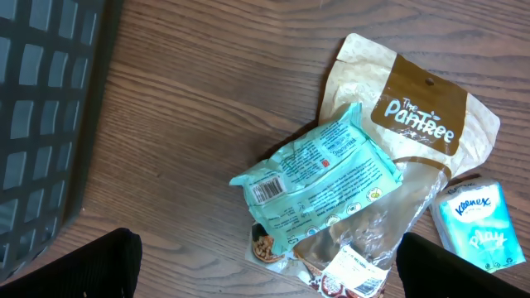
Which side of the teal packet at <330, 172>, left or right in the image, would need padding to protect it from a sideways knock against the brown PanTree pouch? right
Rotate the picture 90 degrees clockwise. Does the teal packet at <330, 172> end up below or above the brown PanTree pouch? above
